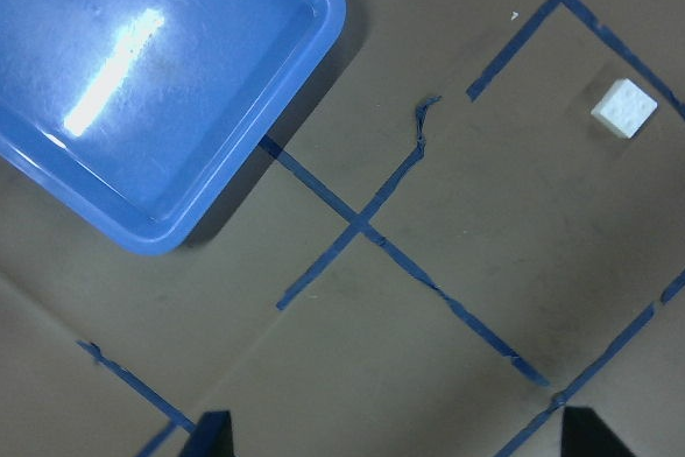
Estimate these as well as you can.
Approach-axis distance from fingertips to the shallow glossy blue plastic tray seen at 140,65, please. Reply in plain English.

Ignoring sideways offset, the shallow glossy blue plastic tray seen at 140,65 is ahead of the fingertips along the approach axis by 11.3 in.

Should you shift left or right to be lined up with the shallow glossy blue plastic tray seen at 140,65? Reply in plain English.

Relative to my fingers, the shallow glossy blue plastic tray seen at 140,65 is on my left.

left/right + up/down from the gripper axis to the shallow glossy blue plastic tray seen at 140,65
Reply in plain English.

To line the gripper up with the shallow glossy blue plastic tray seen at 140,65 in its own frame, it should move 7.3 in to the left and 6.3 in up.

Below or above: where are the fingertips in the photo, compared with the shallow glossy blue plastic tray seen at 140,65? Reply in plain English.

In the photo, the fingertips are below the shallow glossy blue plastic tray seen at 140,65.

